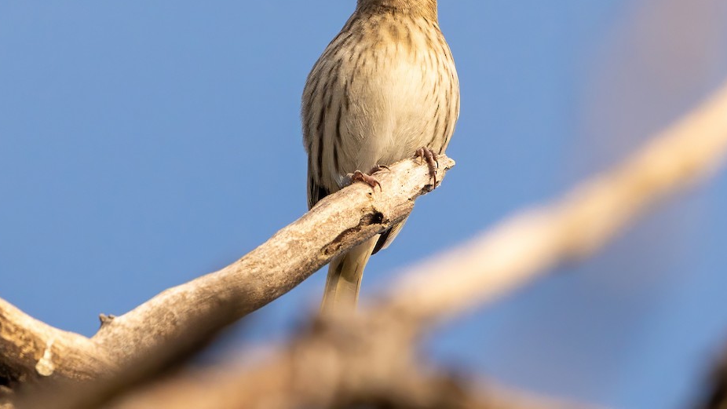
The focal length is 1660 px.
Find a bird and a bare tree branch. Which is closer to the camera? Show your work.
Bird: at (377, 96), depth ≈ 60.0 cm
Bare tree branch: at (275, 261), depth ≈ 47.9 cm
Depths: 47.9 < 60.0
Closer: bare tree branch
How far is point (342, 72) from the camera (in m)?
0.608
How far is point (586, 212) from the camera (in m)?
0.264
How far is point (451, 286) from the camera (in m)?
0.261
